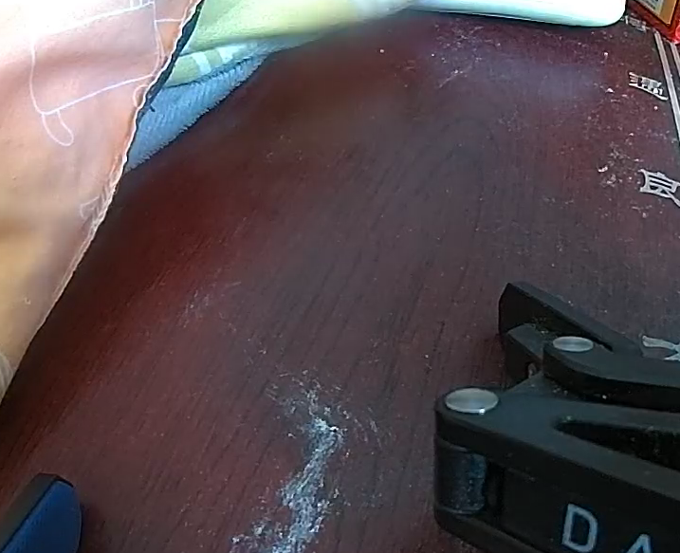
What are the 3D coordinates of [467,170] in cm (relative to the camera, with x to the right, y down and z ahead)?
(2.8, -2.4, 12.8)

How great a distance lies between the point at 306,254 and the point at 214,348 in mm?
26

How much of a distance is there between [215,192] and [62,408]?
0.181 ft

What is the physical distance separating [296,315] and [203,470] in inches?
1.25

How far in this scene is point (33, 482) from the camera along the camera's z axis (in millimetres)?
73

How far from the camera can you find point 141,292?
4.21 inches

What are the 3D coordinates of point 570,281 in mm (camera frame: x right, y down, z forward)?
(44, 0, 108)

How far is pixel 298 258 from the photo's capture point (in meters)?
0.112

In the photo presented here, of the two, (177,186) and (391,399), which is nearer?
(391,399)

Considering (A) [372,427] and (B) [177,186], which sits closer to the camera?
(A) [372,427]

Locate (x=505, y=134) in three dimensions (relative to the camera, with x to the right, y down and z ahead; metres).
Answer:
(0.040, -0.035, 0.136)

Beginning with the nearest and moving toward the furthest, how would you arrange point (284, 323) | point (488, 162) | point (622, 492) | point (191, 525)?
1. point (622, 492)
2. point (191, 525)
3. point (284, 323)
4. point (488, 162)

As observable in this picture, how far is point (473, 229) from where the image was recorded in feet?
0.385

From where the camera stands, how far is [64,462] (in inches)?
3.37

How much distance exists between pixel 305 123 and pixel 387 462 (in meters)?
0.083

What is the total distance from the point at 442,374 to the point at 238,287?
0.040 meters

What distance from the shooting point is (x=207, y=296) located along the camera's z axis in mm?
107

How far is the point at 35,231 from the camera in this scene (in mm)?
84

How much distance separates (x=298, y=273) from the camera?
0.110 metres

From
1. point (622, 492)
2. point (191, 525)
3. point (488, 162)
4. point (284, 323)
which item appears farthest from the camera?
point (488, 162)

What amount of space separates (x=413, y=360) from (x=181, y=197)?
0.199ft

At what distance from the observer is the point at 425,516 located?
8.1 cm

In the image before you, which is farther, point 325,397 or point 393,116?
point 393,116
